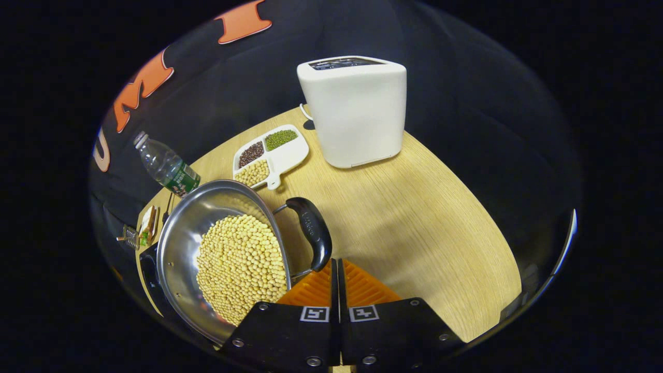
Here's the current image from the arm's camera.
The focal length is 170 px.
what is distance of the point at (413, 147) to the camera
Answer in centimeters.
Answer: Roughly 24.6 centimeters
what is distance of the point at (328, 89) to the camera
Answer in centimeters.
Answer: Roughly 13.3 centimeters
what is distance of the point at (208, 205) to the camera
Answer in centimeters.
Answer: Roughly 21.8 centimeters
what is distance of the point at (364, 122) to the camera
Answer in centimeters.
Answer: Roughly 17.0 centimeters
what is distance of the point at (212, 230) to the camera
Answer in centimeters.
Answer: Roughly 22.0 centimeters
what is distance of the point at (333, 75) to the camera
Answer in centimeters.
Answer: Roughly 12.0 centimeters
